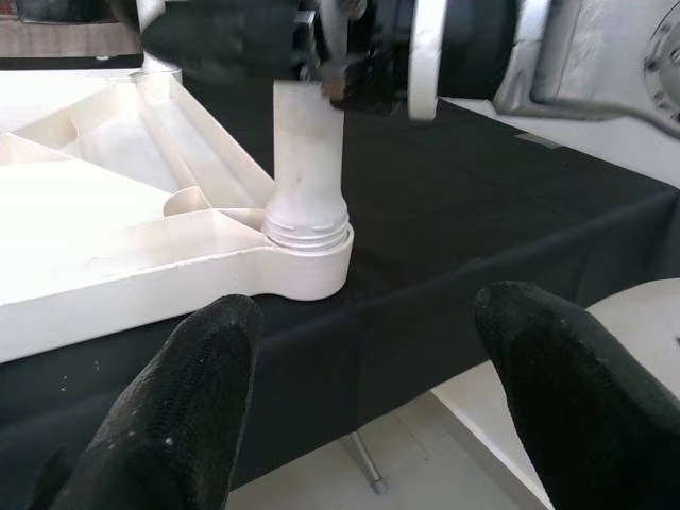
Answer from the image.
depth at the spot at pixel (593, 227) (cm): 40.2
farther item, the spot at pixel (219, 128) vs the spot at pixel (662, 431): spot at pixel (219, 128)
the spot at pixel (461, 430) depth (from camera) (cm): 87.1
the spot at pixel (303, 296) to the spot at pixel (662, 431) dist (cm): 20.2
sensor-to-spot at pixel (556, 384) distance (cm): 7.3
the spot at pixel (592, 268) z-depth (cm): 41.8
